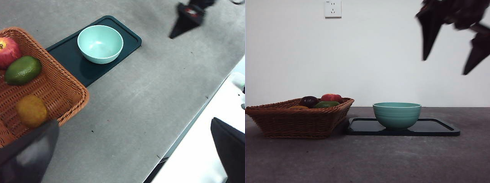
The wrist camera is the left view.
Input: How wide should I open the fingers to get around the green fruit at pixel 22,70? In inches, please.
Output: 2.1 in
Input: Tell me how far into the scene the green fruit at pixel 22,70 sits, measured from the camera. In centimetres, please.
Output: 46.1 cm
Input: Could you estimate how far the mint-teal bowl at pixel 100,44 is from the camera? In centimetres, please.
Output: 60.5 cm
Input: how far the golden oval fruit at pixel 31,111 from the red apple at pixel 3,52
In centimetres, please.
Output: 15.6 cm
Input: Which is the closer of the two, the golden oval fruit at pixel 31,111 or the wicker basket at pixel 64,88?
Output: The golden oval fruit
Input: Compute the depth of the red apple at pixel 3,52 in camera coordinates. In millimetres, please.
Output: 459 mm
